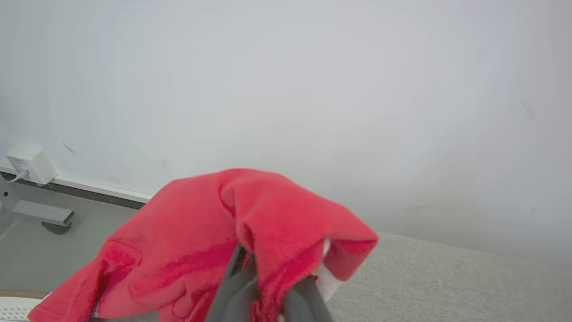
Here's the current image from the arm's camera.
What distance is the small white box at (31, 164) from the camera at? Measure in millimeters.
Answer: 724 mm
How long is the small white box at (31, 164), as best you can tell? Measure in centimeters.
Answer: 11.9 cm
